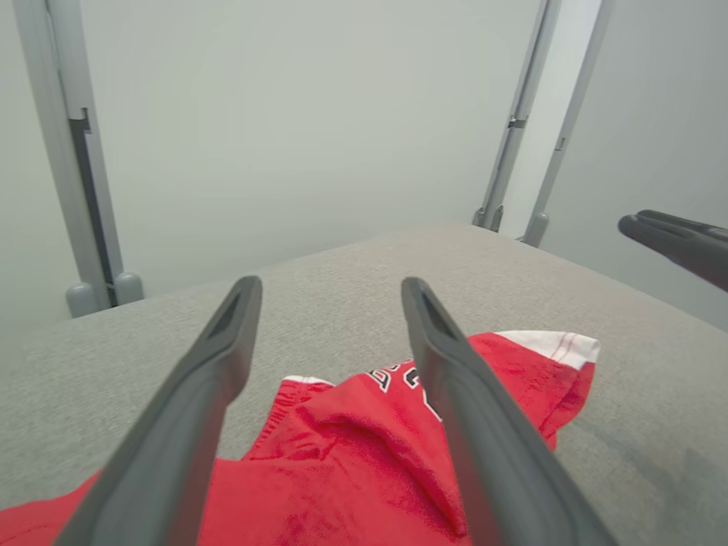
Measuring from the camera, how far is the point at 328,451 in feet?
0.596

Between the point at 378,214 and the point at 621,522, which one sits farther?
the point at 378,214

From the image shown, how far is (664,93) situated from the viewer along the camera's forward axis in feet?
2.051

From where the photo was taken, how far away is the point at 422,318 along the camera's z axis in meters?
0.089

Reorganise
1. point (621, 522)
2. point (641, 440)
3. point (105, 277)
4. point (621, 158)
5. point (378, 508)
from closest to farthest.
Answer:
1. point (378, 508)
2. point (621, 522)
3. point (641, 440)
4. point (105, 277)
5. point (621, 158)

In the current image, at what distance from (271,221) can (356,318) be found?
0.448 meters

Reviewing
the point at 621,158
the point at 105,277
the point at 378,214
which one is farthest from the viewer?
the point at 378,214

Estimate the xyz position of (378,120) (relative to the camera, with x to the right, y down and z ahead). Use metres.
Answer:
(0.032, -0.331, 0.787)

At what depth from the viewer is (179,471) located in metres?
0.057

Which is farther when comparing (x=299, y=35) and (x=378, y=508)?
(x=299, y=35)

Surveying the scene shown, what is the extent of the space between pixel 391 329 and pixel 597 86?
69.5 cm

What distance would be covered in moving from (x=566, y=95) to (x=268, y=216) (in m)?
0.657

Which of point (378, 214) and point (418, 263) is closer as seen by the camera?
point (418, 263)

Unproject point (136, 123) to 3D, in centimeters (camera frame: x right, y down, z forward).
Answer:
(-33.3, -22.1, 51.2)

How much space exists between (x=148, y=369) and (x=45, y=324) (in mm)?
437

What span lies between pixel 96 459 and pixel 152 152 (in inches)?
18.84

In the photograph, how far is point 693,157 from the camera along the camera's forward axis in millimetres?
633

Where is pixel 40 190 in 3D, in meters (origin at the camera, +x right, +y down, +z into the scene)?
(-0.446, -0.113, 0.471)

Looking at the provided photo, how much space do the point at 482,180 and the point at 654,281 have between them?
0.469 metres

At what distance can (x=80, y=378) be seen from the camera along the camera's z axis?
0.259m

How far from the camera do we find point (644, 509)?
0.226m

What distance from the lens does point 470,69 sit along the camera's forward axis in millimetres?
870

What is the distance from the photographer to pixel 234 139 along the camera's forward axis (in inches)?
24.19
